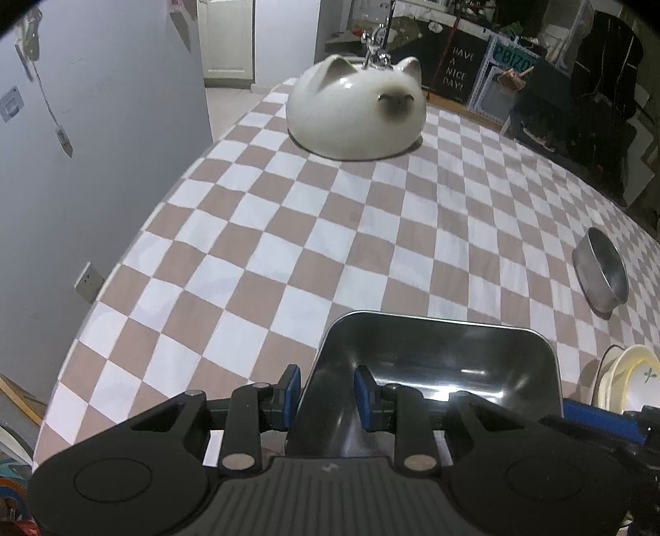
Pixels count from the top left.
> What is the Euclidean distance between the rectangular steel tray @ (x=437, y=371) and pixel (x=517, y=186)?
32.7 centimetres
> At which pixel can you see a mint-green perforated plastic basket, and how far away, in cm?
I don't see any mint-green perforated plastic basket in this image.
